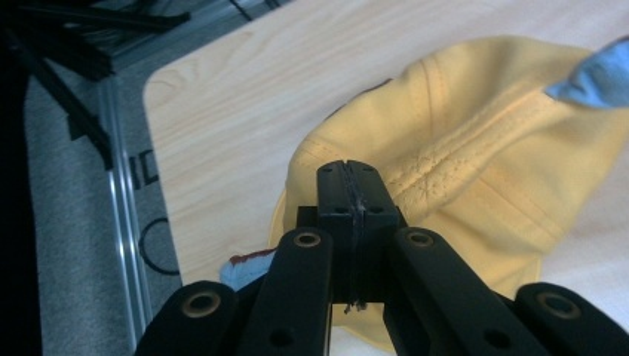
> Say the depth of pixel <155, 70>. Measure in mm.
1077
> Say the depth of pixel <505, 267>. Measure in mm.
179
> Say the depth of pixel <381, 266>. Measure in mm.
83
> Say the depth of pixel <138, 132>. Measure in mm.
1047
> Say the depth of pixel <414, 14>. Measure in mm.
247
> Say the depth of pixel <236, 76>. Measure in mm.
278
